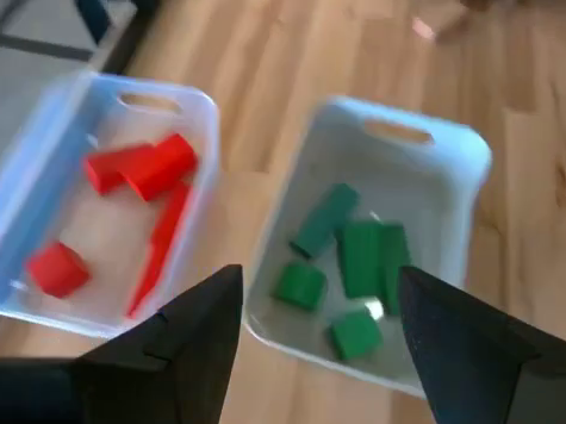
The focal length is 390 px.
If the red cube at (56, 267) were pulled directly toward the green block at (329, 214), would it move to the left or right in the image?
right
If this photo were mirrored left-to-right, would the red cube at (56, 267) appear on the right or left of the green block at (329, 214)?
right
